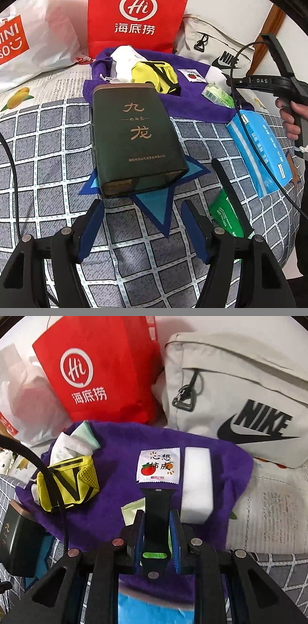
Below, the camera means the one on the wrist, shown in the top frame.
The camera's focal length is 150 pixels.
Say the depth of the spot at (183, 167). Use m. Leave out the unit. 0.124
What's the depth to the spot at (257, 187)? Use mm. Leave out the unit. 207
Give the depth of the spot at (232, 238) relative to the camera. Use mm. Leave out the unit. 65
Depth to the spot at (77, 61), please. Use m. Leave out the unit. 0.270
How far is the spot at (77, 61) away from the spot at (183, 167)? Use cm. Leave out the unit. 35.3
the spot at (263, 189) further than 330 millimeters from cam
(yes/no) no
